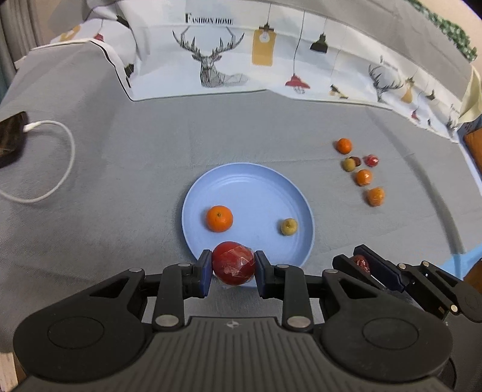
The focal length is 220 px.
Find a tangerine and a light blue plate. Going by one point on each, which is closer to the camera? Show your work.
Tangerine: at (219, 218), depth ≈ 30.4 cm
Light blue plate: at (256, 187), depth ≈ 36.3 cm
Depths: 30.4 < 36.3
Answer: tangerine
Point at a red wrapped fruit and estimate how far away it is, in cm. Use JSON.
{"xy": [371, 160], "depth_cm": 44.6}
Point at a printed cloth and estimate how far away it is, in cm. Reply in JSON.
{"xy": [223, 60], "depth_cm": 51.0}
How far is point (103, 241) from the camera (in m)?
0.248
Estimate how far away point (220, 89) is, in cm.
48.6
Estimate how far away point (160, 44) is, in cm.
42.8
